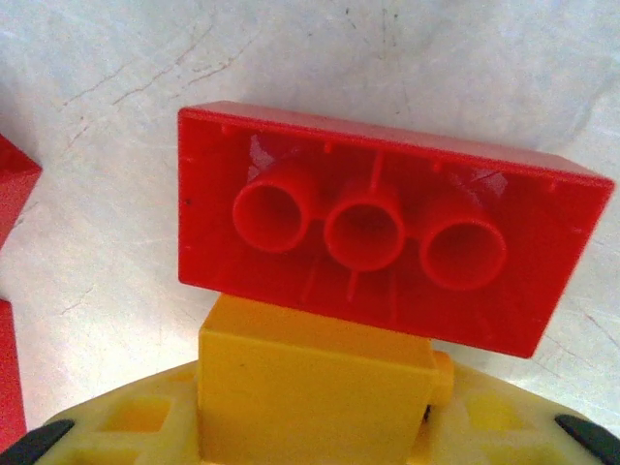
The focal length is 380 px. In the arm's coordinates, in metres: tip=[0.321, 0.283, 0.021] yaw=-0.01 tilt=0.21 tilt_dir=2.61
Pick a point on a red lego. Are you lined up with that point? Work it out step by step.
Red lego: pixel (422, 234)
Going straight down, the gripper lands at: (311, 377)
Offset right in the image: about 0.021 m
Offset up in the image: about 0.044 m
Image right, in the arm's axes = (cos(yaw), sin(yaw)) = (cos(-0.01), sin(-0.01)) = (1.000, -0.010)
Image up, in the arm's axes = (-sin(yaw), cos(yaw)) = (0.010, 1.000)
Move = offset right * image right + offset up * image up = 0.021 * (1.000, -0.010) + 0.044 * (0.010, 1.000) = (0.021, 0.044) m
Target = tip + move = (0.321, 0.283) + (0.021, 0.044) = (0.342, 0.327) m
Distance to move = sqrt(0.021^2 + 0.044^2) = 0.049 m
Lined up (within 0.02 m)? 0.049 >= 0.02, so no
